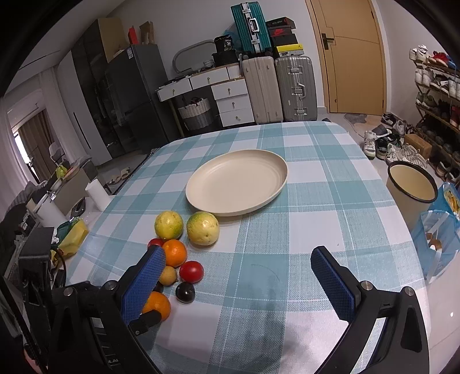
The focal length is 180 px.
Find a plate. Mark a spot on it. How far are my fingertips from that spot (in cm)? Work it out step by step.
Where the fingertips would meet: pixel (239, 248), depth ≈ 12.9 cm
Plate: pixel (235, 183), depth ≈ 34.5 cm
Ahead = object depth − fingertip depth = 34.5 − 12.9 = 21.6 cm
Right of the fingertips ≈ -0.6 cm
Down from the fingertips ≈ -6.7 cm
Straight-line distance = √(ahead² + right² + down²) = √(21.6² + (-0.6)² + (-6.7)²) = 22.6 cm
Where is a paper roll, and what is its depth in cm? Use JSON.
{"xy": [95, 190], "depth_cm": 54.2}
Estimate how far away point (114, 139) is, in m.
2.148
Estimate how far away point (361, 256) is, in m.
0.178
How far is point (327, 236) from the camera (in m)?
0.216
